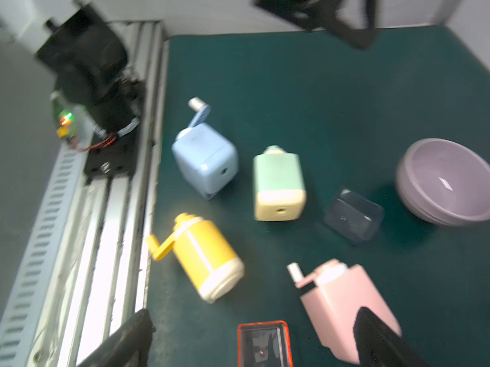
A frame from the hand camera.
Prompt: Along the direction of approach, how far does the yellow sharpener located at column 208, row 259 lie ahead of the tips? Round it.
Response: about 0.10 metres

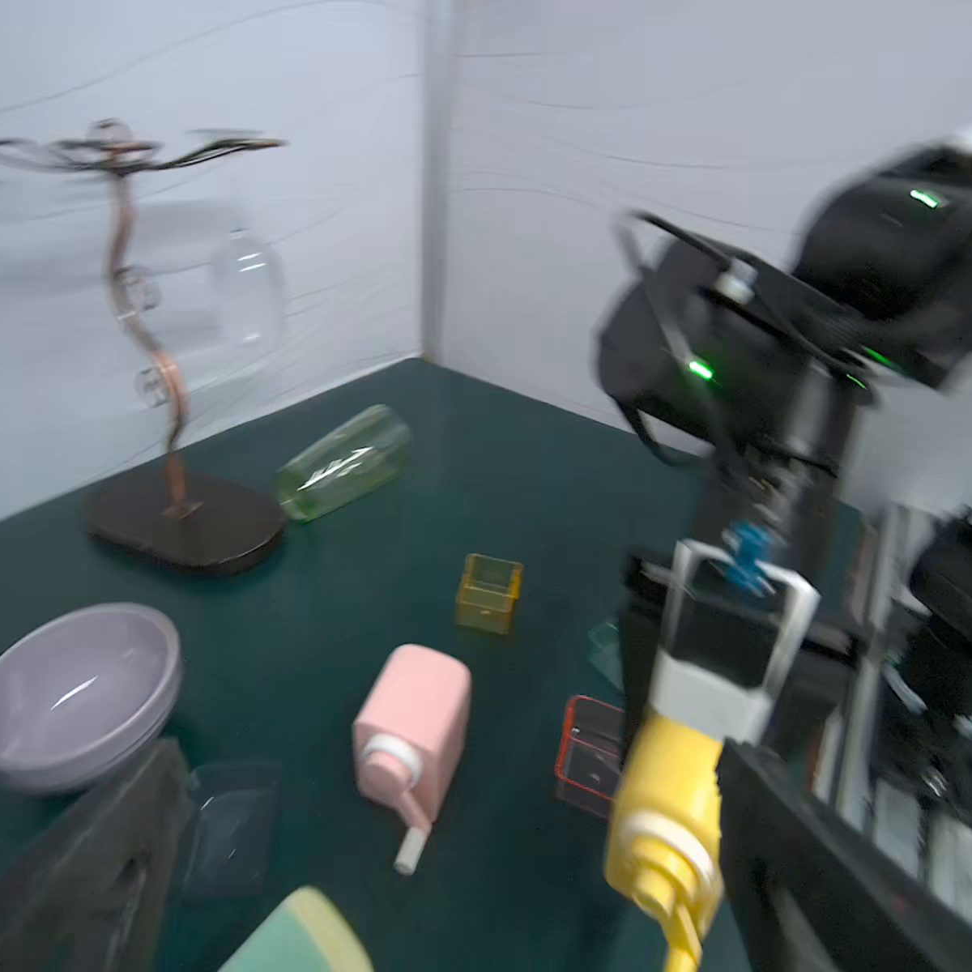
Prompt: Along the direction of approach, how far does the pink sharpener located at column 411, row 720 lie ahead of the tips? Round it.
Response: about 0.15 metres

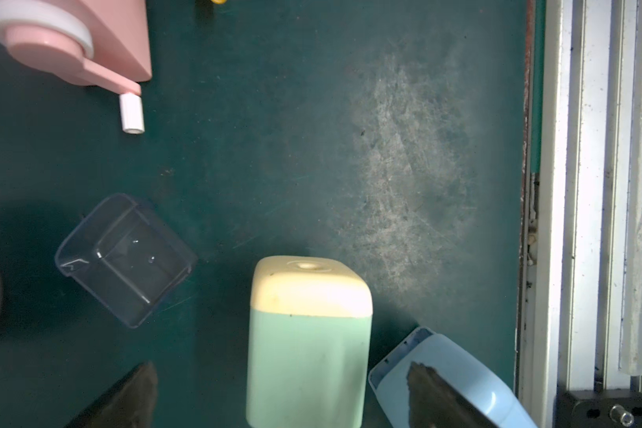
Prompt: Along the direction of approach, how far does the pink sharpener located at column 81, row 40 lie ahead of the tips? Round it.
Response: about 0.08 metres

